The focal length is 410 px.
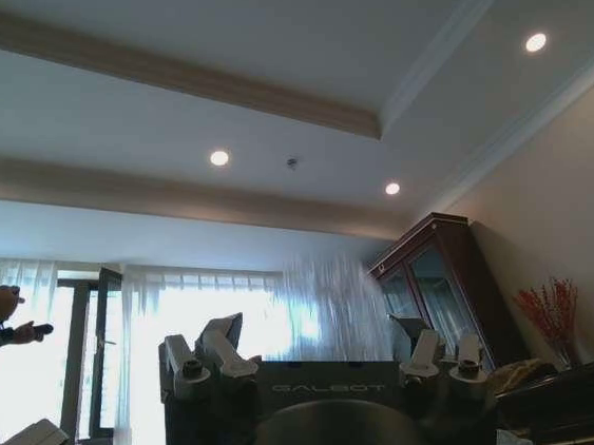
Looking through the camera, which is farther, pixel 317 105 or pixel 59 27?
pixel 317 105

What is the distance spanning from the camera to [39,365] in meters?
3.41

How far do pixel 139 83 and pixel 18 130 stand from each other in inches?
36.71

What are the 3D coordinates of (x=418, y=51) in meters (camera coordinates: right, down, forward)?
(0.818, -1.156, 2.792)

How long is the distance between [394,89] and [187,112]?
1.50 meters

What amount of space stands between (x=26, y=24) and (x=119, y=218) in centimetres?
146.2

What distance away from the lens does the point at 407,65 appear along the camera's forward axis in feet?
9.50

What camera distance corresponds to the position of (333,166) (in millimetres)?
3487

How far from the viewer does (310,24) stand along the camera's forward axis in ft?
8.19

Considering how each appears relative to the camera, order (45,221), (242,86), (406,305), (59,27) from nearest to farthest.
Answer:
(59,27) → (242,86) → (45,221) → (406,305)

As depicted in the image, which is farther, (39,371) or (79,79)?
(39,371)

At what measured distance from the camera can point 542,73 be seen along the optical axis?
9.859 ft

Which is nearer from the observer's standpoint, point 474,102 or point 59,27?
point 59,27

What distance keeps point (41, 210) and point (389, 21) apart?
2758 millimetres

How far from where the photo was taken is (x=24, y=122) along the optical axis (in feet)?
8.64

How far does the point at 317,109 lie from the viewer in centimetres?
304.7

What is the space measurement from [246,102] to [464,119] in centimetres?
174.3

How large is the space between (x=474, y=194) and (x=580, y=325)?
136.9 cm

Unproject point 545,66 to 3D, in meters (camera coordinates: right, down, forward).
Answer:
(1.785, -1.117, 2.960)

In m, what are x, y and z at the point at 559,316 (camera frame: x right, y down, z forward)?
(1.794, 0.646, 2.788)

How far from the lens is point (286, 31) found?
2506mm

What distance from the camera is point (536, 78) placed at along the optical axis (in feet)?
9.95

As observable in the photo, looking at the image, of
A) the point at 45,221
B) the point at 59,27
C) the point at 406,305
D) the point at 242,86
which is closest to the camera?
the point at 59,27
